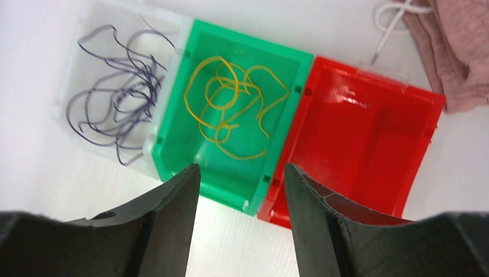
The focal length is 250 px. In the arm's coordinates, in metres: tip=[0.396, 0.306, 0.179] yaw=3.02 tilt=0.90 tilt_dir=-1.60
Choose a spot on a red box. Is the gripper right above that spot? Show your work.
Red box: pixel (364, 126)
Going straight down, the gripper lands at: (258, 153)
Offset right in the image ≈ 0.126 m
Offset up in the image ≈ 0.032 m
Image right, in the arm's axes = (cos(yaw), sin(yaw)) = (cos(3.02), sin(3.02)) = (-0.993, 0.121)
Image up, in the arm's axes = (-sin(yaw), cos(yaw)) = (-0.121, -0.993)
Move = offset right × image right + offset up × image up = 0.126 × (-0.993, 0.121) + 0.032 × (-0.121, -0.993) = (-0.129, -0.017) m
New position = tip + move = (0.396, 0.306) + (-0.129, -0.017) = (0.267, 0.289) m
Length of the move = √((-0.129)² + (-0.017)²) = 0.130 m
Lined up (within 0.02 m)? 0.130 ≥ 0.02, so no
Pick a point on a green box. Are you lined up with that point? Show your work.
Green box: pixel (234, 184)
Going straight down, the gripper lands at: (258, 153)
Offset right in the image ≈ -0.029 m
Offset up in the image ≈ -0.038 m
Image right, in the arm's axes = (cos(yaw), sin(yaw)) = (cos(3.02), sin(3.02)) = (-0.993, 0.121)
Image up, in the arm's axes = (-sin(yaw), cos(yaw)) = (-0.121, -0.993)
Move = offset right × image right + offset up × image up = -0.029 × (-0.993, 0.121) + (-0.038) × (-0.121, -0.993) = (0.033, 0.034) m
New position = tip + move = (0.396, 0.306) + (0.033, 0.034) = (0.429, 0.340) m
Length of the move = √(0.033² + 0.034²) = 0.047 m
Lined up (within 0.02 m)? 0.047 ≥ 0.02, so no
